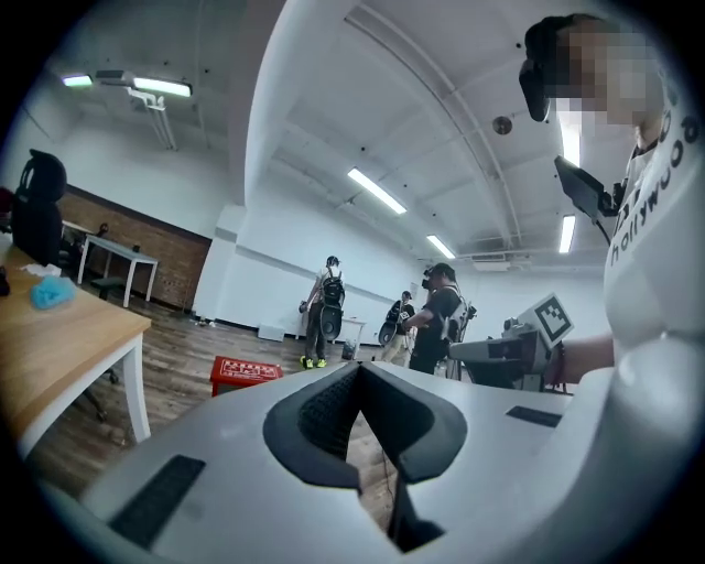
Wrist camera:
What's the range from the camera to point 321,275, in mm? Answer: 2331 mm
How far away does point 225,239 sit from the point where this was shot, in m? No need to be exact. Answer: 2.45 m
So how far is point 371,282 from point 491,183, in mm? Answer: 3405 mm
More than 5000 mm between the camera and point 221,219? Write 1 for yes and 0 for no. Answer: 0
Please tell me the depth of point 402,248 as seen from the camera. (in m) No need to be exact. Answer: 5.07 m
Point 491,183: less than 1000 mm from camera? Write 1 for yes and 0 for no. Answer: 0
